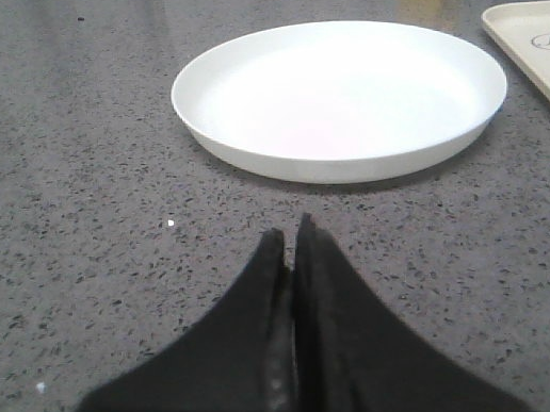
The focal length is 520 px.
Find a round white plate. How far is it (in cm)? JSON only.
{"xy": [340, 97], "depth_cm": 31.8}
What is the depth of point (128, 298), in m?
0.186
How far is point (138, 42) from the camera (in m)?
0.434
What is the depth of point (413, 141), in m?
0.266
